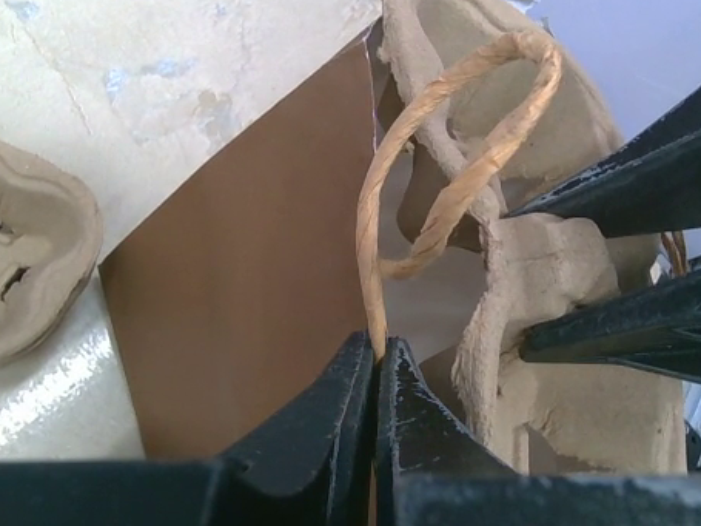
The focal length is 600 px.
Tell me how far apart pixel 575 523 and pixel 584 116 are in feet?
0.655

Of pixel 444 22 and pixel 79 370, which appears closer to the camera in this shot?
pixel 444 22

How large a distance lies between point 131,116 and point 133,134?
0.014 m

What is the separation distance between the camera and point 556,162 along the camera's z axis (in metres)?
0.208

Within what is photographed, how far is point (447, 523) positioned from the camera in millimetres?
31

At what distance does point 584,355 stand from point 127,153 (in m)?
0.350

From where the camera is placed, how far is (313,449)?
0.264ft

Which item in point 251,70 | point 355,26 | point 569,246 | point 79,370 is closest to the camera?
point 569,246

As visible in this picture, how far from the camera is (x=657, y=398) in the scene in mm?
166

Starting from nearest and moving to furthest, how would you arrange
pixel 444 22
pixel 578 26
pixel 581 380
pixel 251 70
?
pixel 581 380
pixel 444 22
pixel 251 70
pixel 578 26

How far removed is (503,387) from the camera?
16.0 centimetres

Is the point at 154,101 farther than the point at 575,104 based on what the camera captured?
Yes

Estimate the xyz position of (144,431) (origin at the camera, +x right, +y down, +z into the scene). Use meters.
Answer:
(-0.116, 0.095, 0.354)

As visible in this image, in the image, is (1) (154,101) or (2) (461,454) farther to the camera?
(1) (154,101)

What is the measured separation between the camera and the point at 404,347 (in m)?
0.129

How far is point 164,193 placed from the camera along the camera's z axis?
41.7cm

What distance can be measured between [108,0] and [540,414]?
421 mm

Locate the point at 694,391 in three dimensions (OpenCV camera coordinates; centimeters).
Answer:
(35.0, 13.1, 58.0)

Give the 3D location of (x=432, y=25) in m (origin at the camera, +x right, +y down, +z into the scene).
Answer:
(0.026, -0.077, 0.191)

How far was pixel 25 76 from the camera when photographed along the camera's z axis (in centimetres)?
40.1

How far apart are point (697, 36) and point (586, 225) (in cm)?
47.9

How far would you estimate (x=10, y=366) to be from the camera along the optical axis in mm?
354

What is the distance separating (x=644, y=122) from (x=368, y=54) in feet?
1.746
